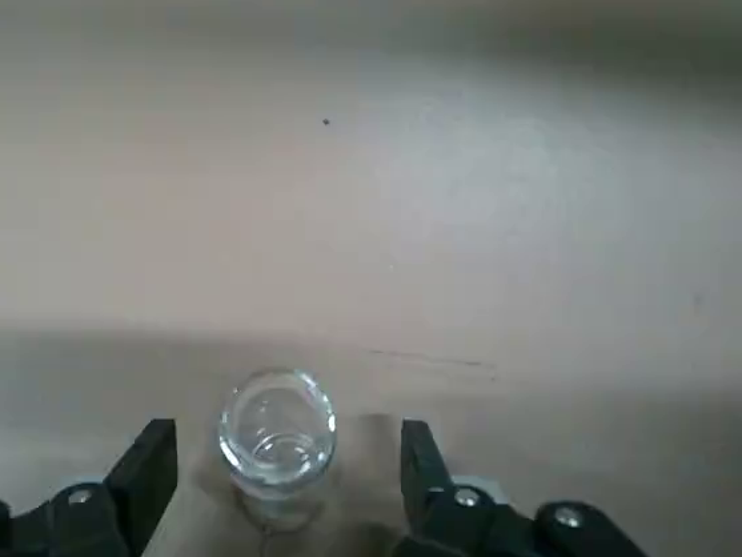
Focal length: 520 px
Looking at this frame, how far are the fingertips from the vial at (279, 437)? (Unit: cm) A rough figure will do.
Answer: 5 cm
